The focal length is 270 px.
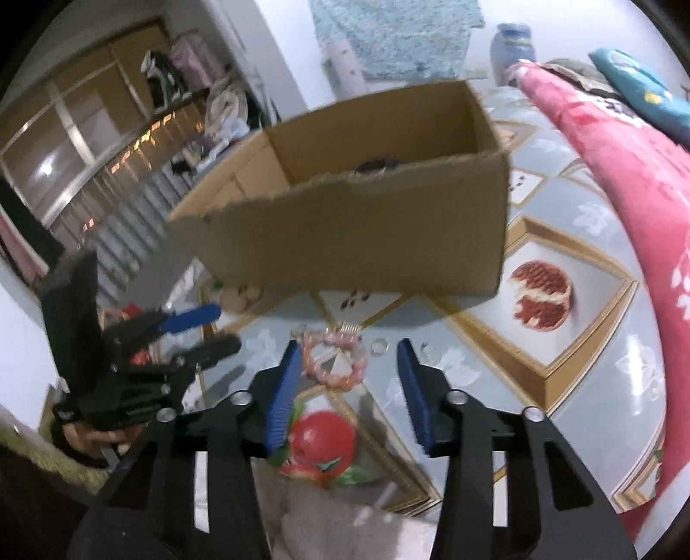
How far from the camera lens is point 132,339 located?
0.17m

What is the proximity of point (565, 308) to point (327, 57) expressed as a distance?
2.42 metres

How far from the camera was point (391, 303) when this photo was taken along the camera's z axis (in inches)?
8.17

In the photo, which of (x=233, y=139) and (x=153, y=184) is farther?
(x=153, y=184)

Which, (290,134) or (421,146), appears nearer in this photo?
(421,146)

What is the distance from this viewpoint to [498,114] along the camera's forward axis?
359mm

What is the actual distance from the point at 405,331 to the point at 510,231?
0.436ft

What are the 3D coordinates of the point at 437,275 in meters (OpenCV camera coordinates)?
(0.060, -0.006, 0.182)

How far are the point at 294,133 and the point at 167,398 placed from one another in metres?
0.34

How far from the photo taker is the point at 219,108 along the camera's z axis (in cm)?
159.7

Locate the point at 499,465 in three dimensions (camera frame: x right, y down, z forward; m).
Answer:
(0.083, 0.103, 0.107)

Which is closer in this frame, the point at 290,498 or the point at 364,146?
the point at 290,498

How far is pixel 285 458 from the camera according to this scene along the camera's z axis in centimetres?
15.0

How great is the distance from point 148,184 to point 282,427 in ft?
9.04

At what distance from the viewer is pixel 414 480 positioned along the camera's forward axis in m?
0.12

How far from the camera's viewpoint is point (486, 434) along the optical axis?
5.9cm

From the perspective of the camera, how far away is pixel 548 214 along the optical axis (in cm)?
19.2
